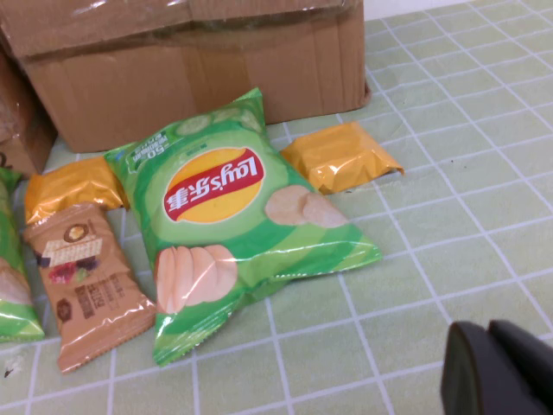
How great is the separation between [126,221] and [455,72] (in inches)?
12.89

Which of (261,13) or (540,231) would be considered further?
(261,13)

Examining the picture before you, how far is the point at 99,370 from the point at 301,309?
0.404 ft

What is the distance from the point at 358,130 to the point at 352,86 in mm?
65

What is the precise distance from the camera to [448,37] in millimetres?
546

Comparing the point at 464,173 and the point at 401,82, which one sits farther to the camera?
the point at 401,82

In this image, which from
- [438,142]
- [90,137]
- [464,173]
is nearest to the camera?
[464,173]

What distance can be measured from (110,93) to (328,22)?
0.19 m

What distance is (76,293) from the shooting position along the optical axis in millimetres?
332

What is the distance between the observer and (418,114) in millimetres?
452

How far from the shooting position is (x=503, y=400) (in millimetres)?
82

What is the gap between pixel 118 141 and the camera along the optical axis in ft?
1.58

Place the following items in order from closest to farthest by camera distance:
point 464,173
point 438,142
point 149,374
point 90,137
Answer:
point 149,374 → point 464,173 → point 438,142 → point 90,137

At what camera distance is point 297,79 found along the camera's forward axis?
1.462 ft

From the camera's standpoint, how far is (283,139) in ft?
1.50

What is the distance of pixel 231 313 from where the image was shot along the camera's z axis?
30.0 centimetres

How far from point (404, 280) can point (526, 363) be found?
0.23m

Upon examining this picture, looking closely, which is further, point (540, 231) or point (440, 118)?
point (440, 118)

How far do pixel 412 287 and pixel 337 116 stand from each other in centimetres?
20.6

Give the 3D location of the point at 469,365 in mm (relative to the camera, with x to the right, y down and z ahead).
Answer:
(36, 27, 98)

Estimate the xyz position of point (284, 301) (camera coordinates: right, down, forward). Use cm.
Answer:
(0.6, 5.1, 32.3)

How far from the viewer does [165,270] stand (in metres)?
0.30

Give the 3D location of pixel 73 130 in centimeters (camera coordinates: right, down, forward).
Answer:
(-18.0, -7.9, 47.1)
